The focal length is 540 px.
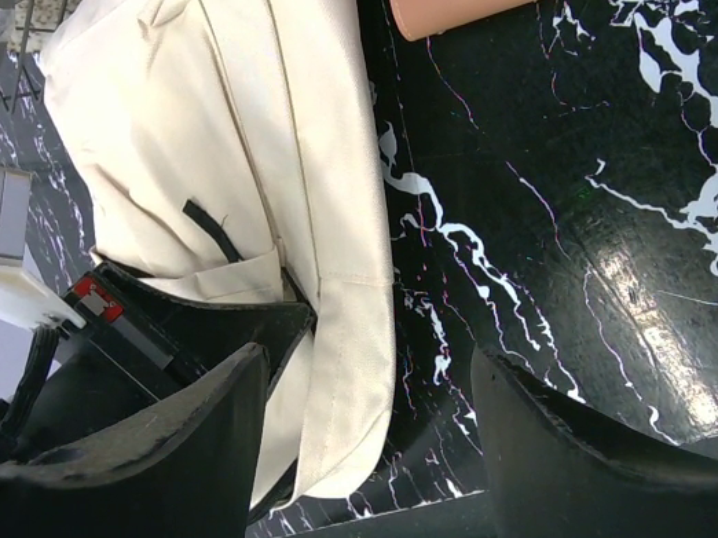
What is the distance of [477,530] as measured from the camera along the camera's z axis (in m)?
0.327

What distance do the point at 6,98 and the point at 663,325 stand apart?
843mm

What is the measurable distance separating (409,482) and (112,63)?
1.065ft

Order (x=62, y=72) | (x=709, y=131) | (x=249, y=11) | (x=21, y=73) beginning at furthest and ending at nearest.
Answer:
(x=21, y=73) → (x=62, y=72) → (x=249, y=11) → (x=709, y=131)

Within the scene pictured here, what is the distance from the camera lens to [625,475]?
0.063m

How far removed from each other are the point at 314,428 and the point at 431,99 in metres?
0.184

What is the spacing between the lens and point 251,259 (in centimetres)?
29.8

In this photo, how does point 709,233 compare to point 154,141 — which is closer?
point 709,233

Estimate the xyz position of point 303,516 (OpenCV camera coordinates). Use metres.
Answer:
(-0.049, 0.219, 0.469)

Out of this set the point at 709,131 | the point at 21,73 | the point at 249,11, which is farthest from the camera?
the point at 21,73

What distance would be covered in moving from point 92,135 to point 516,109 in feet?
0.949

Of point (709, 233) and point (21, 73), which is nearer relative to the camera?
point (709, 233)

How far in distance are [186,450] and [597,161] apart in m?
0.204

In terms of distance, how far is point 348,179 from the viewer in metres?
0.269

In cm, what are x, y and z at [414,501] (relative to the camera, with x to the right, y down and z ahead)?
(3.8, 15.8, 35.9)

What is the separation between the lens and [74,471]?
70 mm

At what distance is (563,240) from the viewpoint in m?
0.244

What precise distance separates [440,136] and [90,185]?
26.5 centimetres

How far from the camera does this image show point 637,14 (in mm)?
203

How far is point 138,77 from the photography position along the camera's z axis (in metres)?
0.314

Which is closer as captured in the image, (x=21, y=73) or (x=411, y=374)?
(x=411, y=374)

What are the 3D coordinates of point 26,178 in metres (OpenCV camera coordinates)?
(-0.134, -0.037, 0.222)

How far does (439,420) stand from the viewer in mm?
325
